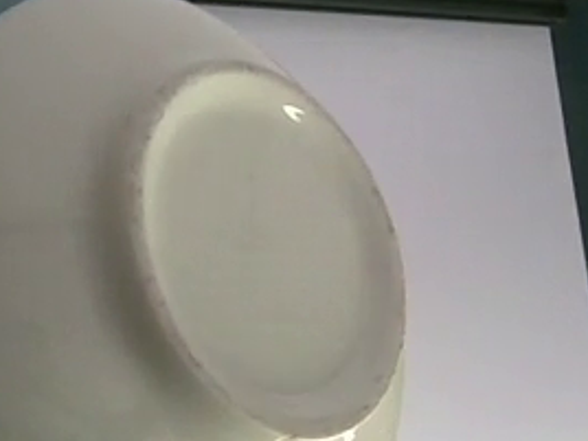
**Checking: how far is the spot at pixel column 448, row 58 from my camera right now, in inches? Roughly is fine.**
Roughly 35 inches.

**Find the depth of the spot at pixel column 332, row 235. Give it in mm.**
Roughly 127 millimeters.

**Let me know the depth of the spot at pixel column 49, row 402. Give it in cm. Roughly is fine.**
Roughly 9 centimeters.

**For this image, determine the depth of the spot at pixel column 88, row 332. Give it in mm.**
Roughly 95 millimeters.

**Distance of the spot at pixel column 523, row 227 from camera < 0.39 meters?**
No.

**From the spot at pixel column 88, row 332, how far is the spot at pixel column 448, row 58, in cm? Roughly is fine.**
Roughly 84 centimeters.

